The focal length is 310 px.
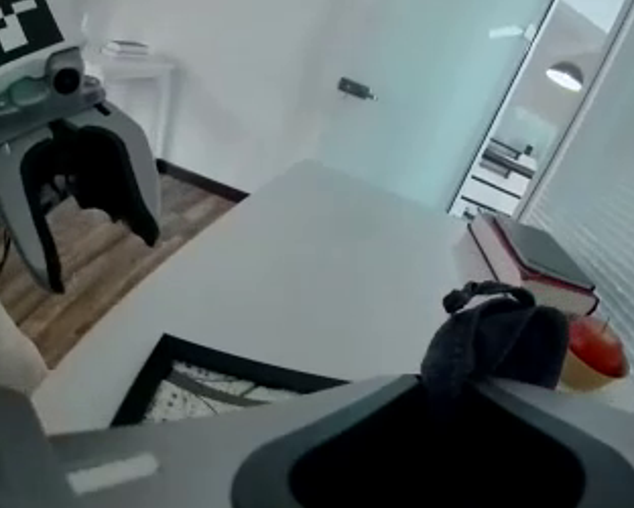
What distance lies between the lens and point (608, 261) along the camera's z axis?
442 millimetres

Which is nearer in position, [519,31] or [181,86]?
[519,31]

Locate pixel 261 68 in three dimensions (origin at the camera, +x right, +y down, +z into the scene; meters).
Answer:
(-0.407, -1.103, 1.796)

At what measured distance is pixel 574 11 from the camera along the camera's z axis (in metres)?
1.049

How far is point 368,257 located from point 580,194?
2.135 feet

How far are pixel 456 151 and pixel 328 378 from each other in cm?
188.5

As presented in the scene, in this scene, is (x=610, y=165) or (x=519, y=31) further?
(x=519, y=31)

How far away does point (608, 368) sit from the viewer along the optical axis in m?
0.227

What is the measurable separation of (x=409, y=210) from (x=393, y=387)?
569 mm

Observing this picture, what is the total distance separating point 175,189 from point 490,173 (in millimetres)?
2284

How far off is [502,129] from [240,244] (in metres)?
2.124

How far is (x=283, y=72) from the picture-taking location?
1773mm

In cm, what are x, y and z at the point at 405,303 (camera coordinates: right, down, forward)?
(10.1, 6.0, 35.3)

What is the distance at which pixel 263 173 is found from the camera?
2127 mm

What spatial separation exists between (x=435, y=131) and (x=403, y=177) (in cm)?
36.8

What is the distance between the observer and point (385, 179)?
1.930 m

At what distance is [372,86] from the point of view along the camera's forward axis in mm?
1674

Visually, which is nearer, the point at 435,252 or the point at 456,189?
the point at 435,252

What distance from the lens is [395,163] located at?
1865 mm

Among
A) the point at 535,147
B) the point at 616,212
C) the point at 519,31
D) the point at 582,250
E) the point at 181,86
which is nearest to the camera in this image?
the point at 616,212

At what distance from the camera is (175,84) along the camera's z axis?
1.992 meters

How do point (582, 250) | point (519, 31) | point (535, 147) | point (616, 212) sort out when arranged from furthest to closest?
point (535, 147), point (519, 31), point (582, 250), point (616, 212)

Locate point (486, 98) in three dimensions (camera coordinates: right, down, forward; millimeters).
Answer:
(963, -965, 1524)
